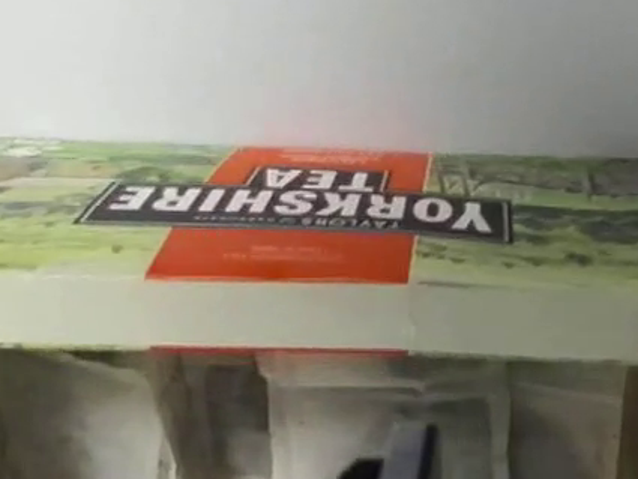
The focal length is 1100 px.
Give me the range from the camera to pixel <21, 204>. Report lengths in centimeters. Roughly is fine.
Looks like 34 cm.
Can you tell how much farther the camera is from pixel <216, 165> than from the box located at <288, 250>? Report lengths in centimeters. Roughly is fine.
That's about 8 cm.
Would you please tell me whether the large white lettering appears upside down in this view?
Yes, it does
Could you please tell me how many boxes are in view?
One box
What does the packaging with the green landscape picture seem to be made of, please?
Cardboard
